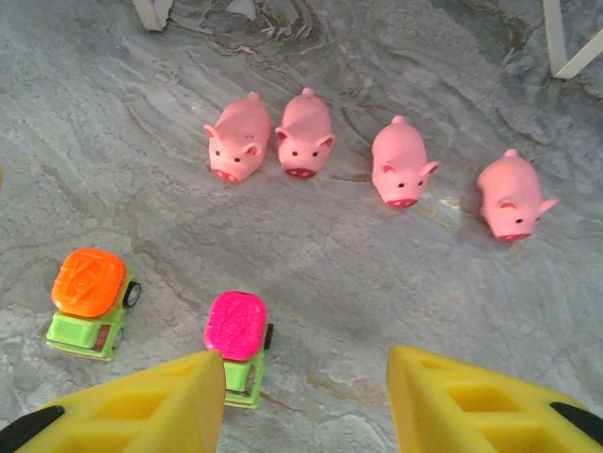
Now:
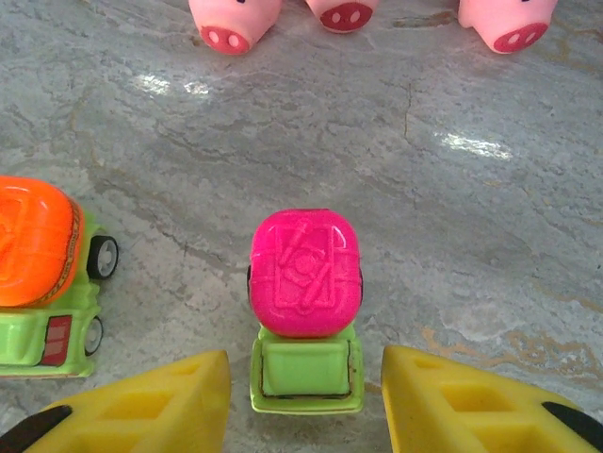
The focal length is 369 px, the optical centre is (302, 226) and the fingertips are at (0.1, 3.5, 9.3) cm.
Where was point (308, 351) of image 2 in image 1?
[229, 366]
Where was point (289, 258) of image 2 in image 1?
[227, 318]
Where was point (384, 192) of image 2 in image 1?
[302, 282]
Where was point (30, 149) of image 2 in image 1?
[101, 220]
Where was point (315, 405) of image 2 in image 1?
[229, 397]
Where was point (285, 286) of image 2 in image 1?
[222, 332]
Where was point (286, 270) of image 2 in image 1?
[224, 324]
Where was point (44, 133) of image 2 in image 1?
[111, 211]
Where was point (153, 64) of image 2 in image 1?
[181, 179]
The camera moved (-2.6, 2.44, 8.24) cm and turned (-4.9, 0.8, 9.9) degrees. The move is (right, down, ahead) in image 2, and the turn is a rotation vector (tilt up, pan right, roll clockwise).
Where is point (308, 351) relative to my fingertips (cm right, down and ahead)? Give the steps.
In image 1: (229, 366)
Lens distortion: small
Corrected for the turn = (229, 366) rotated by (4.9, -0.8, -9.9) degrees = (248, 342)
Parallax in x = 248 − 308 = -60 px
Pixels from centre = 248 − 302 = -54 px
Depth = (focal length × move right − pixels from centre × move ahead) ÷ parallax = (369 × (-2.6) − (-54) × 8.24) ÷ (-60) = (-959.4 − (-444.96)) ÷ (-60) = -514.44 ÷ (-60) = 8.6 cm
Right of the camera = (x − centre x) × depth ÷ focal length = (308 − 302) × 8.6 ÷ 369 = 0.1 cm
Down from the camera = (y − centre y) × depth ÷ focal length = (351 − 226) × 8.6 ÷ 369 = 2.9 cm
From the fingertips = (right, down, depth) − fingertips = (0.1, 2.9, 8.6) − (0.1, 3.5, 9.3) = (0.0, -0.6, -0.7) cm
Would the fingertips close on that exact spot? yes
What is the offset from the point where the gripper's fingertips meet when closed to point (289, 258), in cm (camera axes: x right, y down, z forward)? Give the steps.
In image 1: (227, 318)
Lens distortion: small
Corrected for the turn = (227, 318) rotated by (4.9, -0.8, -9.9) degrees = (237, 297)
Parallax in x = 237 − 289 = -52 px
Pixels from centre = 237 − 302 = -65 px
Depth = (focal length × move right − pixels from centre × move ahead) ÷ parallax = (369 × (-2.6) − (-65) × 8.24) ÷ (-52) = (-959.4 − (-535.6)) ÷ (-52) = -423.8 ÷ (-52) = 8.2 cm
Right of the camera = (x − centre x) × depth ÷ focal length = (289 − 302) × 8.2 ÷ 369 = -0.3 cm
Down from the camera = (y − centre y) × depth ÷ focal length = (258 − 226) × 8.2 ÷ 369 = 0.7 cm
From the fingertips = (right, down, depth) − fingertips = (-0.3, 0.7, 8.2) − (0.1, 3.5, 9.3) = (-0.4, -2.8, -1.1) cm
Would the fingertips close on that exact spot? no
